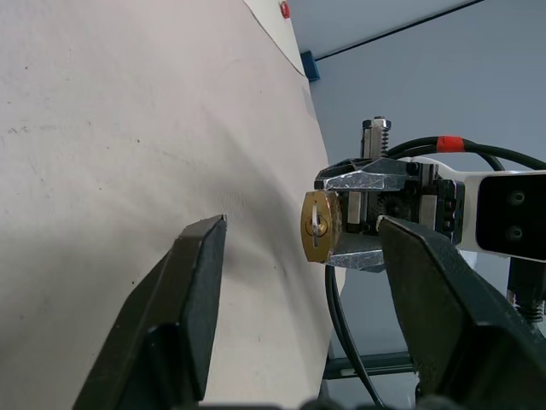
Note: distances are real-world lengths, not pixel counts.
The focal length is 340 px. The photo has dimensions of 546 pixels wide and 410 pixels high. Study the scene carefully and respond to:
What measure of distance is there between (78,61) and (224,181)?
0.105 metres

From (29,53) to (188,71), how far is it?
0.357 ft

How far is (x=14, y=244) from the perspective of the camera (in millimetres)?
83

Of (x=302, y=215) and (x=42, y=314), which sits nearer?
(x=42, y=314)

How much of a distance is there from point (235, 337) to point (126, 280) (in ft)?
0.259

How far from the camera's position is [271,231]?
0.268 metres

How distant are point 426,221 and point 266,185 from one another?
14.2cm

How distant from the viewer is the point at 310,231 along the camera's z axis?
0.124 m

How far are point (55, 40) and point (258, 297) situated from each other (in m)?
0.166

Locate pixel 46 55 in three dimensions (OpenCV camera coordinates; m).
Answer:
(-0.072, -0.048, 0.107)

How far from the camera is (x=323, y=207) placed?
0.123 m

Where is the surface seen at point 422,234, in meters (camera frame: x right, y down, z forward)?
(0.038, 0.007, 0.084)

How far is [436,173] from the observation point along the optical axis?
0.177 meters

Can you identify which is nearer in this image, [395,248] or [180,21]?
[395,248]

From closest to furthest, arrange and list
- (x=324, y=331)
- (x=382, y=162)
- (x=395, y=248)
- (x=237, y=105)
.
(x=395, y=248)
(x=382, y=162)
(x=237, y=105)
(x=324, y=331)

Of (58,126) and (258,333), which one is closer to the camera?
(58,126)

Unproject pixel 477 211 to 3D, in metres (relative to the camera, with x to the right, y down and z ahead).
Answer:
(0.108, 0.003, 0.176)

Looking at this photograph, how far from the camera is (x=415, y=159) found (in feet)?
0.612

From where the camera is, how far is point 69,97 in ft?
0.364

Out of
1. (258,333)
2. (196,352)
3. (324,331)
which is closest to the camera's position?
(196,352)

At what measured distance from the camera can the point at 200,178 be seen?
182mm

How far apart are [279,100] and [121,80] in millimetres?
299

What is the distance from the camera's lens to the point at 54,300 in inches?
3.48
